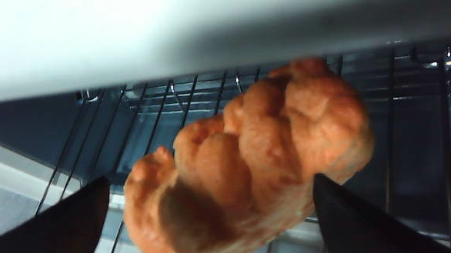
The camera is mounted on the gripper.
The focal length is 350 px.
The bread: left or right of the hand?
Right.
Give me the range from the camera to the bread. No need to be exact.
5 inches.
